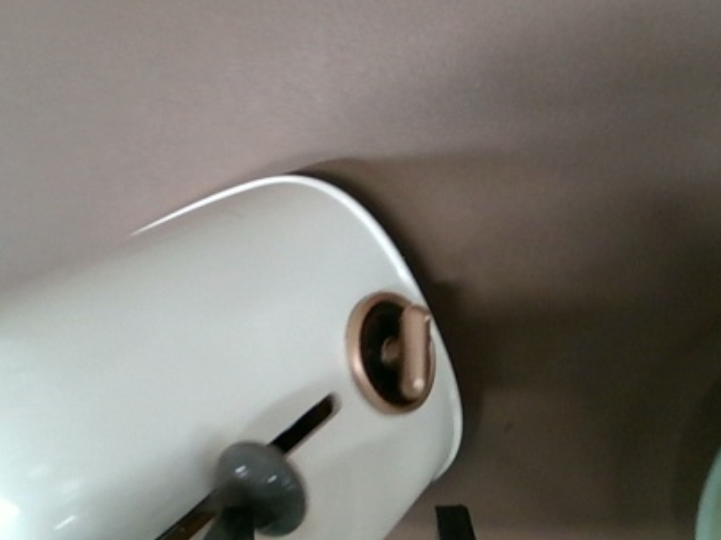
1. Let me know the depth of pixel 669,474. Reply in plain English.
Approximately 226 millimetres.
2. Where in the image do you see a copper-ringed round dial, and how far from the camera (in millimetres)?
393,354, 209 millimetres
